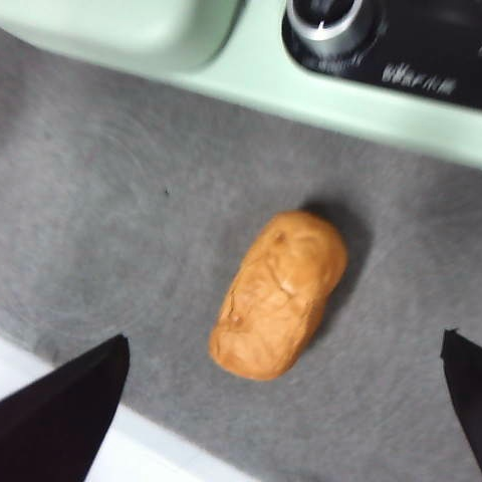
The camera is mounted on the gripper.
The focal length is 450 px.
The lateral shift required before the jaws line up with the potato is 0.003m left.
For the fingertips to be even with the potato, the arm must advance 0.087m.
